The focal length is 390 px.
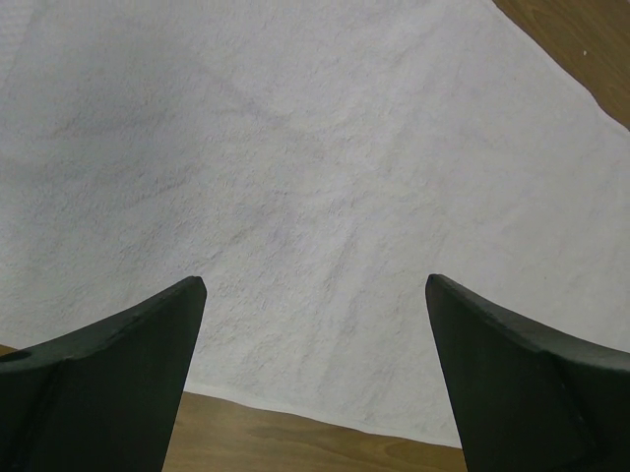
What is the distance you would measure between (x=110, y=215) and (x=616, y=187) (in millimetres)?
544

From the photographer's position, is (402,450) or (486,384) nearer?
(486,384)

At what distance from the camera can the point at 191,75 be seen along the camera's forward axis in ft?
0.84

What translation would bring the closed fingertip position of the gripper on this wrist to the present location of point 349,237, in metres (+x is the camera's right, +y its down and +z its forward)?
(0.029, -0.013, 0.163)

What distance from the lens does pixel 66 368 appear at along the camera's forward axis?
68 millimetres

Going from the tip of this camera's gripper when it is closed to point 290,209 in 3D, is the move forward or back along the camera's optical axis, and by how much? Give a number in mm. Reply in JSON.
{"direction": "forward", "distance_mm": 140}

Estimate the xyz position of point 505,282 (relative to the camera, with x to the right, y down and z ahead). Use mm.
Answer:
(193, 52, 391)

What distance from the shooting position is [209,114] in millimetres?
262

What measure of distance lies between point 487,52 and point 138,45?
305mm

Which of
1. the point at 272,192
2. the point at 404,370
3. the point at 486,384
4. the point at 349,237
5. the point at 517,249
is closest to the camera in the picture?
the point at 486,384

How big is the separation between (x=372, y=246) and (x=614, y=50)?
396 mm

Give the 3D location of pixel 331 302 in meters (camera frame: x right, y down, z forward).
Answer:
(0.011, 0.056, 0.309)

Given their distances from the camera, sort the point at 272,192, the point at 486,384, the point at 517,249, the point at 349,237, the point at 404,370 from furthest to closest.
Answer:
the point at 517,249, the point at 404,370, the point at 349,237, the point at 272,192, the point at 486,384

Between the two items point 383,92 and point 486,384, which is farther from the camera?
point 383,92

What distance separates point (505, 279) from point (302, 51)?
0.962 feet

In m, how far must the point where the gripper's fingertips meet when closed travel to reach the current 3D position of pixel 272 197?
0.14

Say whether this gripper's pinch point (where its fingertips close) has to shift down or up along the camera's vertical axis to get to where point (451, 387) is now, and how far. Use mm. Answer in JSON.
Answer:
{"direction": "down", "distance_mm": 33}

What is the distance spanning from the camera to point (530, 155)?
15.57 inches

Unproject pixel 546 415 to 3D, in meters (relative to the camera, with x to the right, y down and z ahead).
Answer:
(0.043, 0.035, 0.071)

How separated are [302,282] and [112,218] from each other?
138 millimetres

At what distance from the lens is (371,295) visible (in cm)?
32.4

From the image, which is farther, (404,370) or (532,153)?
(532,153)

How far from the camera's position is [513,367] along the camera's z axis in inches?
3.29

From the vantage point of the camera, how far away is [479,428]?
3.98 inches

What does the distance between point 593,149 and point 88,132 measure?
504 millimetres

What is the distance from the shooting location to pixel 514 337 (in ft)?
0.28

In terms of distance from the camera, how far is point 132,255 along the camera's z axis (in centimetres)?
24.7
